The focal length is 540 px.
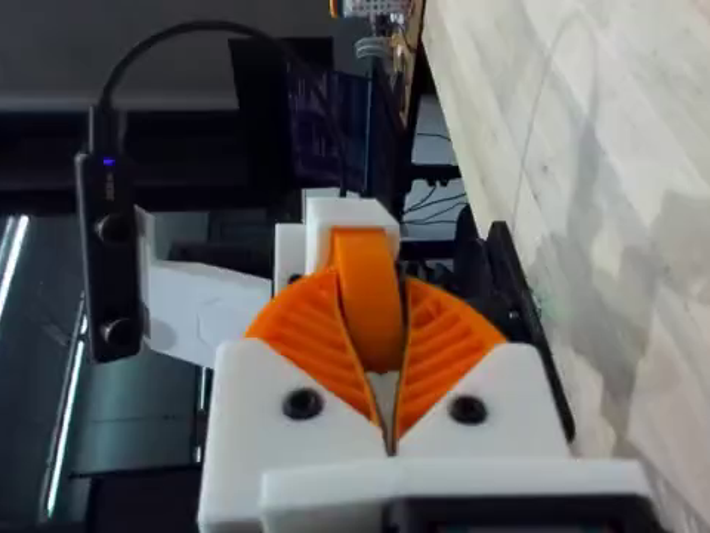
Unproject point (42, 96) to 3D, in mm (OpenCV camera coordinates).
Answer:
(-1784, -970, 3170)

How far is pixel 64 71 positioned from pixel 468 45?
123.93 inches

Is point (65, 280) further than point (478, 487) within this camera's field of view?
Yes

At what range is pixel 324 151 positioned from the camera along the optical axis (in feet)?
4.011

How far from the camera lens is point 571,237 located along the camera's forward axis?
1.151 ft

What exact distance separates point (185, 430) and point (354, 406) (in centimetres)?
335.8

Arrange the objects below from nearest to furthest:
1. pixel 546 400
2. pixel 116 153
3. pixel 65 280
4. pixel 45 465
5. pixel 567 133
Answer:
pixel 546 400 → pixel 116 153 → pixel 567 133 → pixel 45 465 → pixel 65 280

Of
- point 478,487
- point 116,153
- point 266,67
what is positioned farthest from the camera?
point 266,67

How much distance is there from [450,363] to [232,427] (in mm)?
54

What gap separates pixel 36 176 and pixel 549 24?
331.6 centimetres

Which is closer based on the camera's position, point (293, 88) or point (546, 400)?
point (546, 400)

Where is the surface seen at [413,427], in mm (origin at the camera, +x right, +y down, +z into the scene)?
(13, 35, 119)

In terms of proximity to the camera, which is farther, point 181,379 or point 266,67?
point 181,379

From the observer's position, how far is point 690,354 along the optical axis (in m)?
0.241

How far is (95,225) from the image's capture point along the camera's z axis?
0.975ft

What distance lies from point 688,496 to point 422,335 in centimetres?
19.3

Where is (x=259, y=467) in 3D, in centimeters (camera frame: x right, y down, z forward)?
(-1.9, 4.0, 11.0)

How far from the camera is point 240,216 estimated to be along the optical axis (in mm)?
3397

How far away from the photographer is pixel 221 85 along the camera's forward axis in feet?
10.555

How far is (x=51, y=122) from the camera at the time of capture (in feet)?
10.866

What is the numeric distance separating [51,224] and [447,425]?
12.308 ft

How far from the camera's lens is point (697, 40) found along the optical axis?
0.225m

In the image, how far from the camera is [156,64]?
309.6 cm
